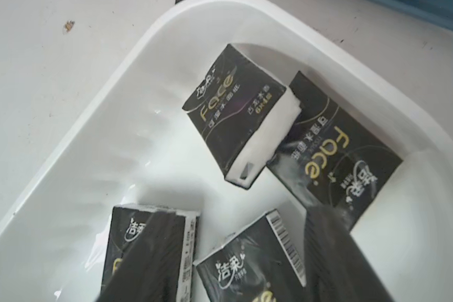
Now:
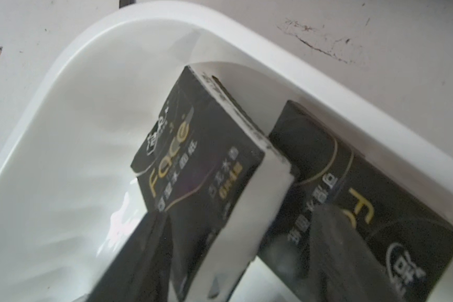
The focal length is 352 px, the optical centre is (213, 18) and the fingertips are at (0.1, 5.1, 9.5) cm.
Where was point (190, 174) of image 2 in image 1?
[234, 103]
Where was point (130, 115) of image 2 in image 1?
[184, 74]
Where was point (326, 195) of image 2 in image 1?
[319, 130]
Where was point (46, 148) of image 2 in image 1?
[135, 80]
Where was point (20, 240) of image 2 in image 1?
[104, 144]
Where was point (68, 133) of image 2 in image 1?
[149, 74]
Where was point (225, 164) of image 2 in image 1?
[260, 95]
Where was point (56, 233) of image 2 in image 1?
[123, 150]
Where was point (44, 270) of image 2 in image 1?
[109, 178]
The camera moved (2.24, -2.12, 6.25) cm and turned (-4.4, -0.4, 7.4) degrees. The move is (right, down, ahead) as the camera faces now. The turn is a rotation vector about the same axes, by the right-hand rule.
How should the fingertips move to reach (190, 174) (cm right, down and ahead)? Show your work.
Match in image 1: (234, 103)
Lens distortion: small
Corrected for the turn = (234, 103) rotated by (4.4, 0.4, -7.4) degrees = (245, 71)
Parallax in y = 71 − 174 = -103 px
Pixels from centre = 71 − 18 = 53 px
Depth = (focal length × move down − pixels from centre × move ahead) ÷ parallax = (352 × (-2.12) − 53 × 6.25) ÷ (-103) = (-746.24 − 331.25) ÷ (-103) = -1077.49 ÷ (-103) = 10.5 cm
Right of the camera ≈ -0.7 cm
Down from the camera ≈ 4.4 cm
From the fingertips = (right, down, depth) − fingertips = (-0.7, 4.4, 10.5) − (0.1, 5.1, 9.5) = (-0.8, -0.7, 1.0) cm
Between the fingers? maybe
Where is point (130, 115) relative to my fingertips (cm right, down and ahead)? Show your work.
Match in image 1: (184, 74)
Lens distortion: small
Corrected for the turn = (184, 74) rotated by (4.4, 0.4, -7.4) degrees = (192, 50)
Parallax in y = 50 − 115 = -65 px
Pixels from centre = 50 − 18 = 32 px
Depth = (focal length × move down − pixels from centre × move ahead) ÷ parallax = (352 × (-2.12) − 32 × 6.25) ÷ (-65) = (-746.24 − 200) ÷ (-65) = -946.24 ÷ (-65) = 14.6 cm
Right of the camera ≈ -3.4 cm
Down from the camera ≈ 3.8 cm
From the fingertips = (right, down, depth) − fingertips = (-3.4, 3.8, 14.6) − (0.1, 5.1, 9.5) = (-3.5, -1.3, 5.1) cm
Between the fingers? no
